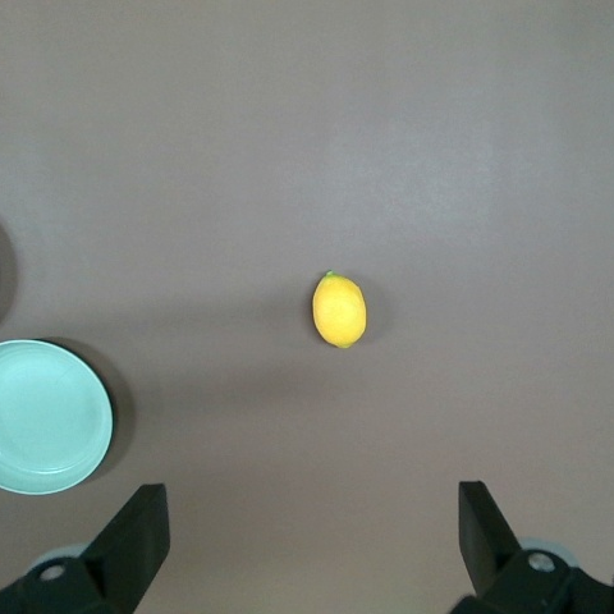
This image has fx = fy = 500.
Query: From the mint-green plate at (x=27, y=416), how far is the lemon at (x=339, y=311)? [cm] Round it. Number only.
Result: 42
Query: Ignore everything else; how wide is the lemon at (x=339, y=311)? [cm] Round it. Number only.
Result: 6
